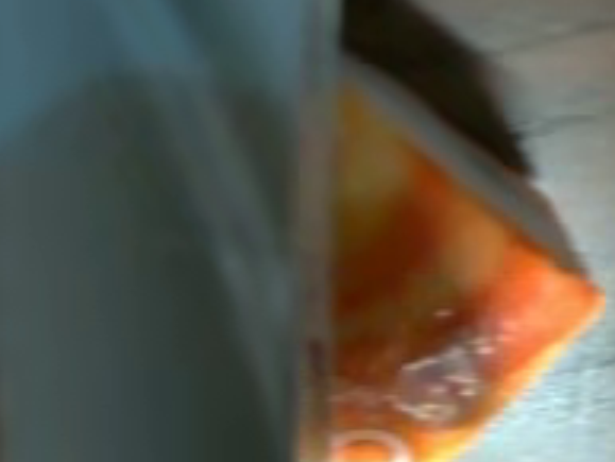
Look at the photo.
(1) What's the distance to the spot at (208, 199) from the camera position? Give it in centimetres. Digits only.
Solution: 6.5
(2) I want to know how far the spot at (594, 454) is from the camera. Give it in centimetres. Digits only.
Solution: 14.5
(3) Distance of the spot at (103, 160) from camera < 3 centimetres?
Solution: No.
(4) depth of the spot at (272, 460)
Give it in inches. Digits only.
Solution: 2.7
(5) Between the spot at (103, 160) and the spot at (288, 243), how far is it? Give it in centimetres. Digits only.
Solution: 1.2
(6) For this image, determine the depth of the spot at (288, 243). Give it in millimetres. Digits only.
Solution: 65
